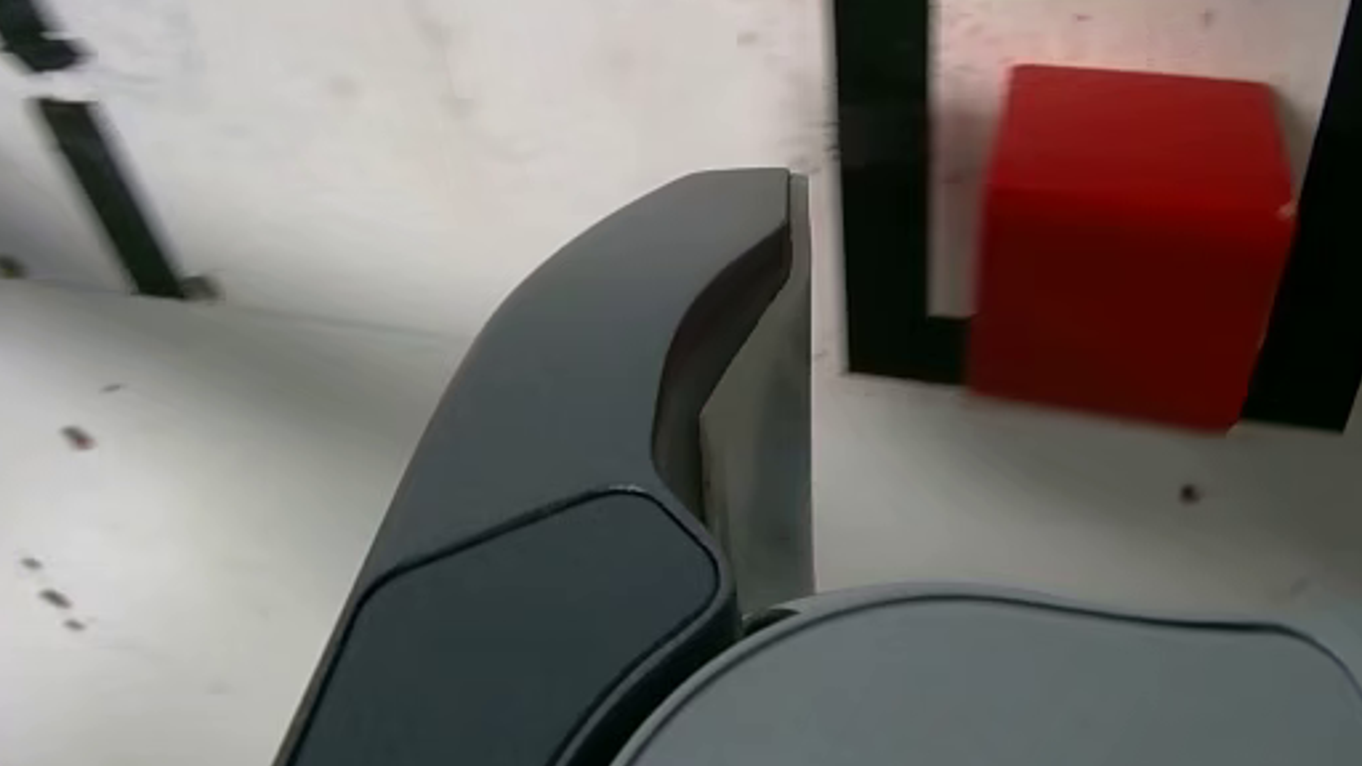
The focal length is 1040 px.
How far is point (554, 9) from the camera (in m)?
0.185
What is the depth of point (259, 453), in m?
0.295
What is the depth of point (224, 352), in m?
0.271
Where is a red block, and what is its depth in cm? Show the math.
Position in the image: (1137, 206)
Edge pixels: (982, 221), (1282, 263)
Span in pixels = √((1282 - 982)² + (263 - 221)²) = 303 px
Real span ≈ 3.8 cm
Depth = focal length · real span / span in pixels = 1040 · 3.8 / 303 = 13.0 cm
